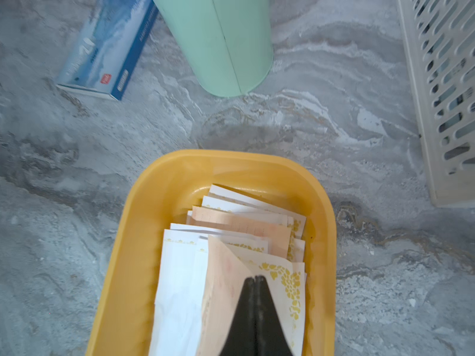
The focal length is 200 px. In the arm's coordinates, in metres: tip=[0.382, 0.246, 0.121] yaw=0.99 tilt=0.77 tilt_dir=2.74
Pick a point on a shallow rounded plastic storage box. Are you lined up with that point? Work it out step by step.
Shallow rounded plastic storage box: at (155, 197)
Where the gripper would land if it went straight down: (271, 269)
Offset right in the image ≈ -0.104 m
Offset up in the image ≈ 0.055 m
Image right, in the arm's axes = (cos(yaw), sin(yaw)) = (cos(0.99), sin(0.99)) = (0.549, 0.836)
Image up, in the arm's axes = (-sin(yaw), cos(yaw)) = (-0.836, 0.549)
Move = offset right × image right + offset up × image up = -0.104 × (0.549, 0.836) + 0.055 × (-0.836, 0.549) = (-0.103, -0.057) m
Goal = tip + move = (0.382, 0.246) + (-0.103, -0.057) = (0.279, 0.189) m
Length of the move = √((-0.103)² + (-0.057)²) = 0.118 m
Lined up (within 0.02 m)? 0.118 ≥ 0.02, so no
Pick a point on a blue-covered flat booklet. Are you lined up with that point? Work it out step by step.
Blue-covered flat booklet: at (106, 46)
Where the gripper would land if it went straight down: (271, 269)
Offset right in the image ≈ -0.237 m
Offset up in the image ≈ 0.270 m
Image right, in the arm's axes = (cos(yaw), sin(yaw)) = (cos(0.99), sin(0.99)) = (0.549, 0.836)
Image up, in the arm's axes = (-sin(yaw), cos(yaw)) = (-0.836, 0.549)
Move = offset right × image right + offset up × image up = -0.237 × (0.549, 0.836) + 0.270 × (-0.836, 0.549) = (-0.356, -0.050) m
Goal = tip + move = (0.382, 0.246) + (-0.356, -0.050) = (0.026, 0.196) m
Length of the move = √((-0.356)² + (-0.050)²) = 0.359 m
Lined up (within 0.02 m)? 0.359 ≥ 0.02, so no
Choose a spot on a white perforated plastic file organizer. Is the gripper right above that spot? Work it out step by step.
White perforated plastic file organizer: at (464, 92)
Where the gripper would land if it went straight down: (271, 269)
Offset right in the image ≈ 0.158 m
Offset up in the image ≈ 0.128 m
Image right, in the arm's axes = (cos(yaw), sin(yaw)) = (cos(0.99), sin(0.99)) = (0.549, 0.836)
Image up, in the arm's axes = (-sin(yaw), cos(yaw)) = (-0.836, 0.549)
Move = offset right × image right + offset up × image up = 0.158 × (0.549, 0.836) + 0.128 × (-0.836, 0.549) = (-0.020, 0.202) m
Goal = tip + move = (0.382, 0.246) + (-0.020, 0.202) = (0.362, 0.448) m
Length of the move = √((-0.020)² + 0.202²) = 0.203 m
Lined up (within 0.02 m)? 0.203 ≥ 0.02, so no
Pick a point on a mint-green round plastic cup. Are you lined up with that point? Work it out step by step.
Mint-green round plastic cup: at (223, 46)
Where the gripper would land if it went straight down: (271, 269)
Offset right in the image ≈ -0.040 m
Offset up in the image ≈ 0.184 m
Image right, in the arm's axes = (cos(yaw), sin(yaw)) = (cos(0.99), sin(0.99)) = (0.549, 0.836)
Image up, in the arm's axes = (-sin(yaw), cos(yaw)) = (-0.836, 0.549)
Move = offset right × image right + offset up × image up = -0.040 × (0.549, 0.836) + 0.184 × (-0.836, 0.549) = (-0.176, 0.068) m
Goal = tip + move = (0.382, 0.246) + (-0.176, 0.068) = (0.206, 0.314) m
Length of the move = √((-0.176)² + 0.068²) = 0.189 m
Lined up (within 0.02 m)? 0.189 ≥ 0.02, so no
